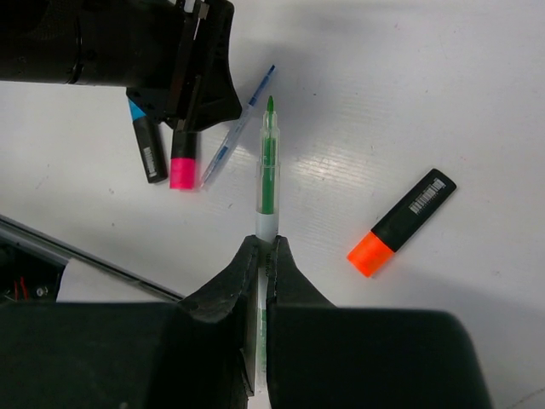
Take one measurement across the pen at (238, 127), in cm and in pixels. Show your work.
Real size ≈ 14.2 cm
Edge pixels: (203, 187), (274, 68)
Size in pixels = √((274 − 203)² + (187 − 68)²) = 139 px
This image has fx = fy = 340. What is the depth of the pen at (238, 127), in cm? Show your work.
Distance from the camera = focal length × real size ÷ size in pixels = 340 × 14.2 ÷ 139 = 34.7 cm
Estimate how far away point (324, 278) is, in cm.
30.8
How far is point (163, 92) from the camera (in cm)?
24.2
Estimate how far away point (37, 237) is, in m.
0.436
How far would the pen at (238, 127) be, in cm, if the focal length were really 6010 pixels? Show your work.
Distance from the camera = focal length × real size ÷ size in pixels = 6010 × 14.2 ÷ 139 = 614.0 cm
